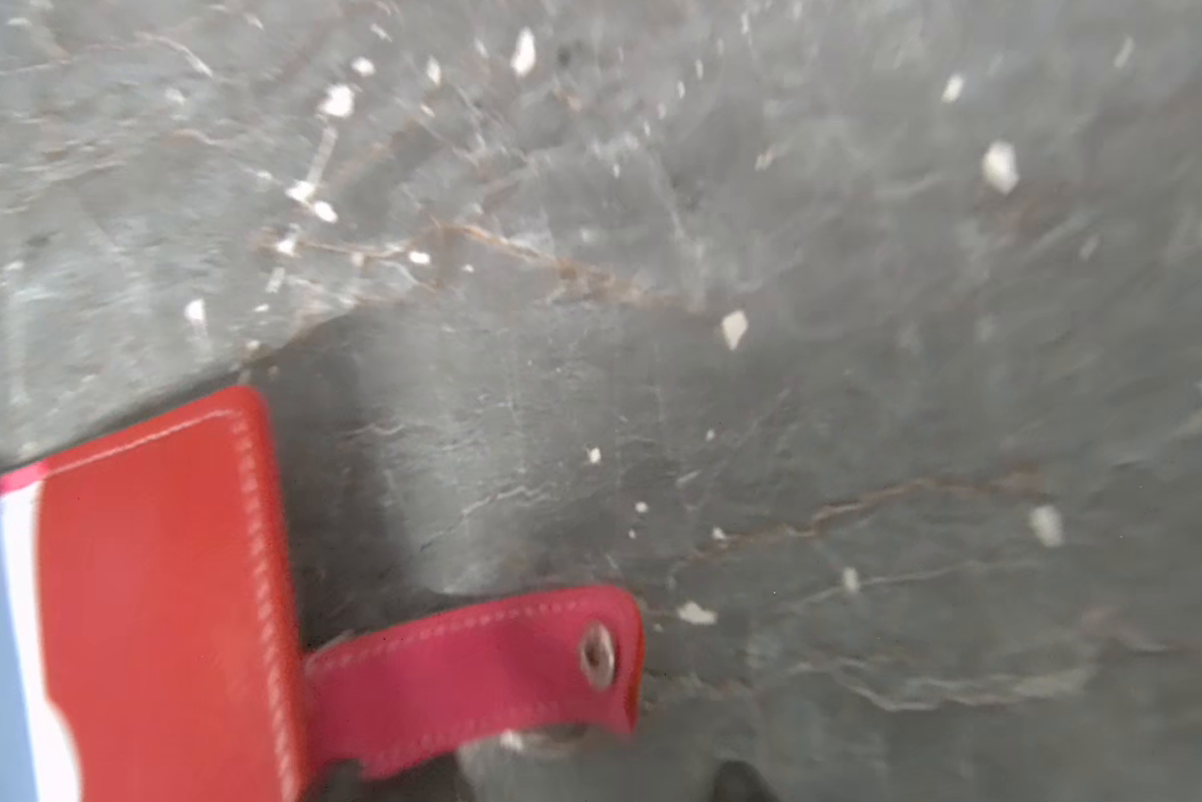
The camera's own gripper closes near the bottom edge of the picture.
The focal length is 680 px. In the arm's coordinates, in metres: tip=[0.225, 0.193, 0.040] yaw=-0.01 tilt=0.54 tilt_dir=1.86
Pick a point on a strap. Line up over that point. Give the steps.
Strap: pixel (457, 677)
Spot straight below the gripper: (561, 711)
Error right in the picture ≈ -0.017 m
Error up in the picture ≈ 0.007 m
Picture right, in the arm's axes = (cos(yaw), sin(yaw)) = (cos(-0.01), sin(-0.01)) = (1.000, -0.010)
Picture up, in the arm's axes = (-sin(yaw), cos(yaw)) = (0.010, 1.000)
Move = error right · picture right + error up · picture up = -0.017 · (1.000, -0.010) + 0.007 · (0.010, 1.000) = (-0.017, 0.007) m
New position = tip + move = (0.225, 0.193) + (-0.017, 0.007) = (0.208, 0.200) m
Length of the move = √((-0.017)² + 0.007²) = 0.018 m
Lined up already (within 0.02 m)? 0.018 < 0.02, so yes
